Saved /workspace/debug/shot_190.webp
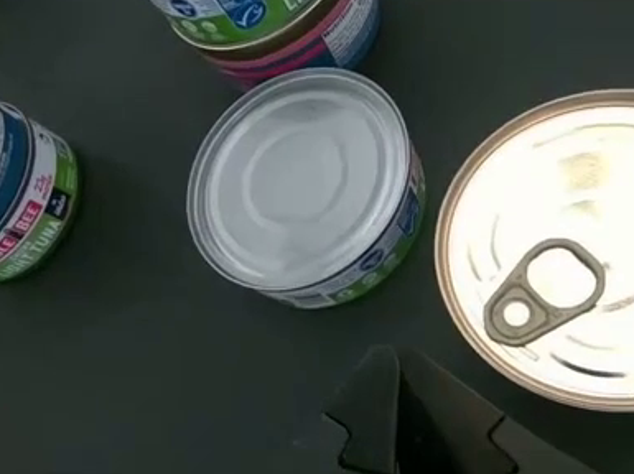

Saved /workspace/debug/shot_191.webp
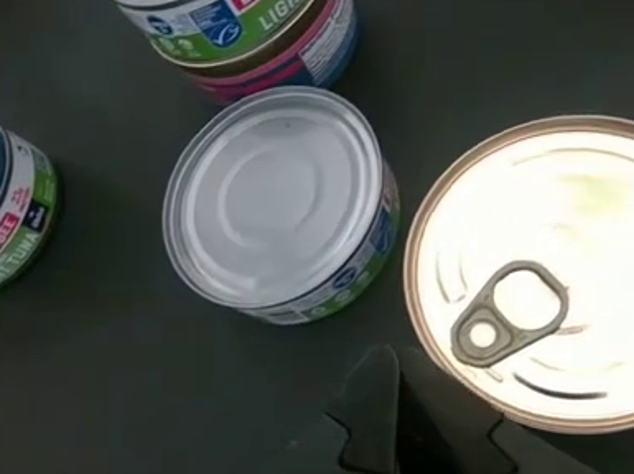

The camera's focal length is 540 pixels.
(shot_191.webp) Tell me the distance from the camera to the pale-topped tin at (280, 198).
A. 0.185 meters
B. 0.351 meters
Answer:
A.
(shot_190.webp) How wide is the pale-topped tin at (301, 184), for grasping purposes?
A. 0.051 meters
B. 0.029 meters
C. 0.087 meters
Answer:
C.
